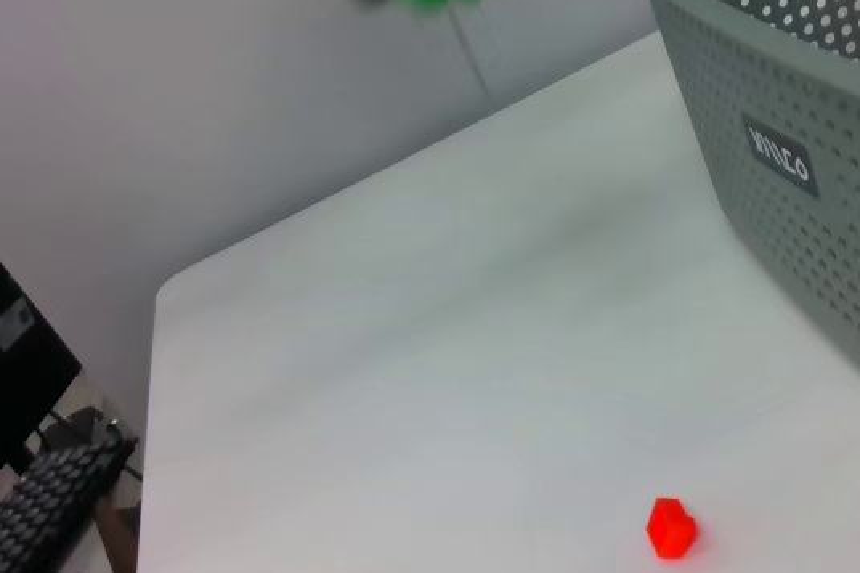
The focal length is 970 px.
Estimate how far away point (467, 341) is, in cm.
54.5
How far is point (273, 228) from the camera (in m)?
0.789
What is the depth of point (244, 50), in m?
0.761
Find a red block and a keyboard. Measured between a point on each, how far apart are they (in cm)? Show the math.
Red block: pixel (671, 530), depth ≈ 36.3 cm
Keyboard: pixel (48, 509), depth ≈ 94.2 cm
Difference across the image ≈ 53.0 cm
Depth difference = 94.2 - 36.3 = 57.9 cm
Distance = sqrt(difference across the image^2 + depth difference^2) = sqrt(53.0^2 + 57.9^2) = 78.5 cm
